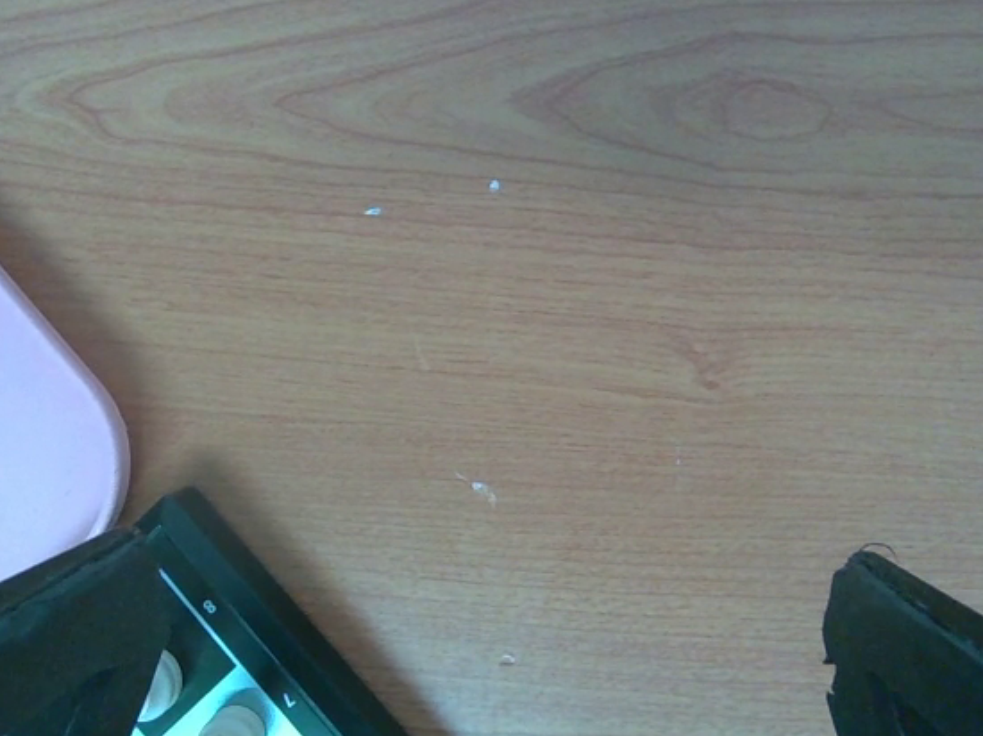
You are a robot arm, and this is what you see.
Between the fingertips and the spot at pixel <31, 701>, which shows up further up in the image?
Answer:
The fingertips.
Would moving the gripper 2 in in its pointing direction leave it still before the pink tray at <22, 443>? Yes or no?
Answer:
Yes.
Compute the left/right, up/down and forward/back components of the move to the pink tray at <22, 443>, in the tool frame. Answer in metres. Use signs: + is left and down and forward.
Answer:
0.142, 0.047, 0.097
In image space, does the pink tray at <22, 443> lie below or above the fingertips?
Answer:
Above.
